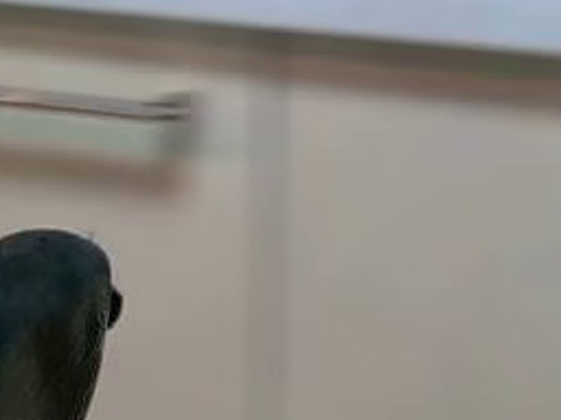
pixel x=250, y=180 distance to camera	52.5 centimetres.
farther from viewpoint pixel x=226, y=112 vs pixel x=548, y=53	Pixel x=226, y=112.
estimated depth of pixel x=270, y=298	56.1 centimetres.
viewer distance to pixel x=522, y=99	46.1 centimetres.
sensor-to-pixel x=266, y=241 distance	54.2 centimetres.
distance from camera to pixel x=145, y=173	53.9 centimetres.
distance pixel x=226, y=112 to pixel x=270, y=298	12.6 centimetres.
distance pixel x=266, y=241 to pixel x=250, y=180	4.1 centimetres.
